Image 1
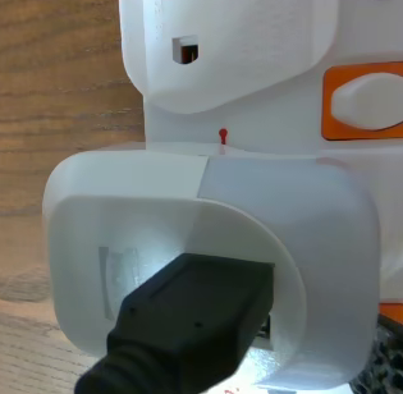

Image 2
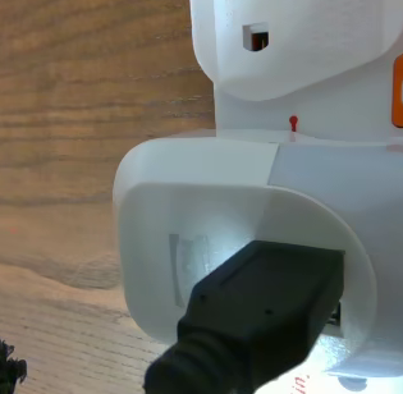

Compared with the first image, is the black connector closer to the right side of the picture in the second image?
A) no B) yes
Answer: B
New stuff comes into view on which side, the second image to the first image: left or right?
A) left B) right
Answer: B
